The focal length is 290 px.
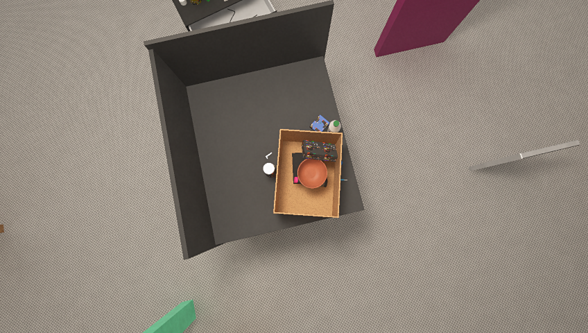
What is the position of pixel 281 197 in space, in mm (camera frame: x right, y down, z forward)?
(-69, 166, 1577)

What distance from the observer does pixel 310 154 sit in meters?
1.39

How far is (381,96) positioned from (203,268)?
2.01m

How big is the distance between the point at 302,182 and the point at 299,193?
15.1 cm

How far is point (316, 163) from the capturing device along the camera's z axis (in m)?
1.47

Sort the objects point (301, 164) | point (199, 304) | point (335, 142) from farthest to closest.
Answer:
point (199, 304), point (335, 142), point (301, 164)

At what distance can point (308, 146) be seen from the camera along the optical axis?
1419mm

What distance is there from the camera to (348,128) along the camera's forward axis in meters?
2.44

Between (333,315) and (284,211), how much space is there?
3.788ft

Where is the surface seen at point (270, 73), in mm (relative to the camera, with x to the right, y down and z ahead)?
(-134, -532, 1689)

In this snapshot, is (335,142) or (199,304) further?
(199,304)

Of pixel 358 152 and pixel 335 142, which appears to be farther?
pixel 358 152

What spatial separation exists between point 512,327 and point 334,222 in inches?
59.91

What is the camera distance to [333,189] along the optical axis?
155.7cm

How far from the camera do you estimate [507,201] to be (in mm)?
2334

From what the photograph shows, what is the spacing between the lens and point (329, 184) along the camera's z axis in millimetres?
1585

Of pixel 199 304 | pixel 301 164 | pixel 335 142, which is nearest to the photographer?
pixel 301 164

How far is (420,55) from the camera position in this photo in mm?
2533

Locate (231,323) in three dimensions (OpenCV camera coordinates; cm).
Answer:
(-47.4, 118.6, 221.8)

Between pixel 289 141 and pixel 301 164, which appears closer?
pixel 301 164

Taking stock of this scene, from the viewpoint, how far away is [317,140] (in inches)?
61.43

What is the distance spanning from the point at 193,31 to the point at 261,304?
6.250ft

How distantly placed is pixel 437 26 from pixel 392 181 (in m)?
1.24
